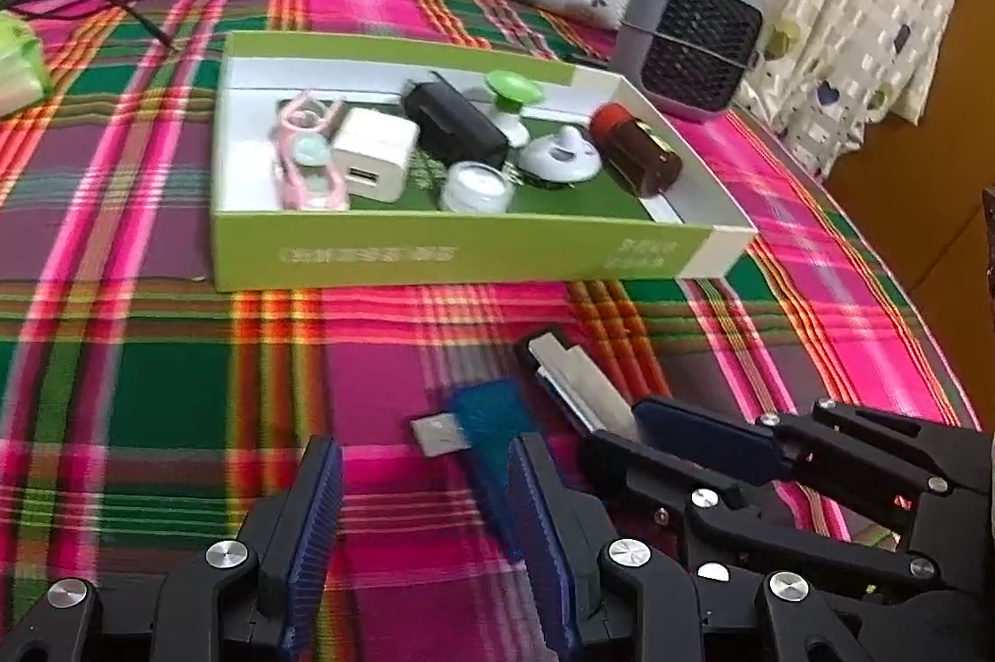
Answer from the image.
- Measured horizontally, which is nearer the left border of the photo: the brown bottle at 626,144 or the white charger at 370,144?
- The white charger
- Which direction word would guide someone correctly about where the brown bottle at 626,144 is relative to the white charger, left or right?
- Right
